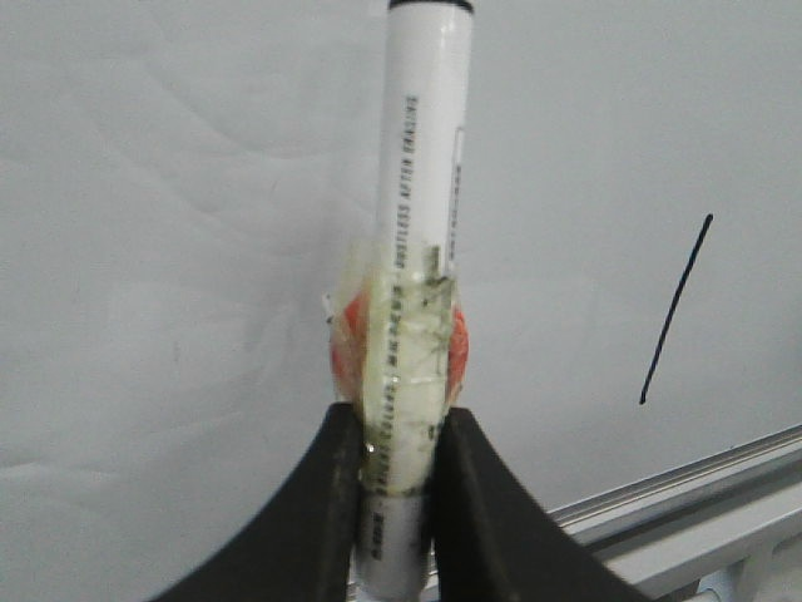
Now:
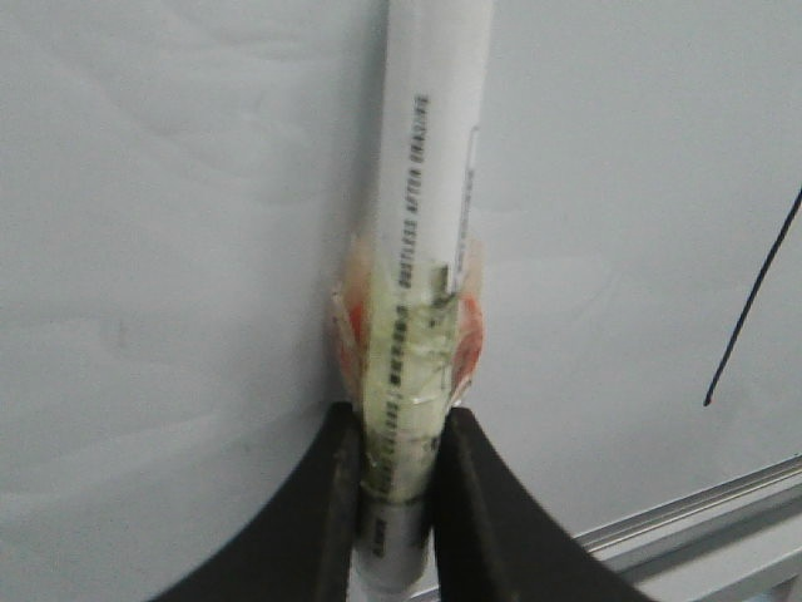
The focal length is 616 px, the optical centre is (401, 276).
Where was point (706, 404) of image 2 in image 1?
[641, 402]
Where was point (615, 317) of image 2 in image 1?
[561, 331]
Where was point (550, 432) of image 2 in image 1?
[516, 424]
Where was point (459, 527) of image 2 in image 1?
on the gripper
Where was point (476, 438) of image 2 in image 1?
on the gripper
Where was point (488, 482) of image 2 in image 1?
on the gripper
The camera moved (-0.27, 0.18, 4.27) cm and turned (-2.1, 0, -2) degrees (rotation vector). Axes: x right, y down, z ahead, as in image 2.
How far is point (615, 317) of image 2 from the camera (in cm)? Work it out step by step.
Match in image 1: (561, 331)
Lens distortion: small
With the camera's turn undone = (561, 331) rotated by (2.1, 0, 2) degrees = (559, 314)
Disparity in x = 559 − 615 = -56 px
Pixels from centre = 559 − 401 = 158 px
Depth = (focal length × move right − pixels from centre × move ahead) ÷ disparity = (616 × (-0.27) − 158 × 4.27) ÷ (-56) = (-166.32 − 674.66) ÷ (-56) = -840.98 ÷ (-56) = 15.0 cm
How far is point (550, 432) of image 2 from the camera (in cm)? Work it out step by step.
Match in image 1: (516, 424)
Lens distortion: small
With the camera's turn undone = (516, 424) rotated by (2.1, 0, 2) degrees = (510, 404)
Disparity in x = 510 − 550 = -40 px
Pixels from centre = 510 − 401 = 109 px
Depth = (focal length × move right − pixels from centre × move ahead) ÷ disparity = (616 × (-0.27) − 109 × 4.27) ÷ (-40) = (-166.32 − 465.43) ÷ (-40) = -631.75 ÷ (-40) = 15.8 cm
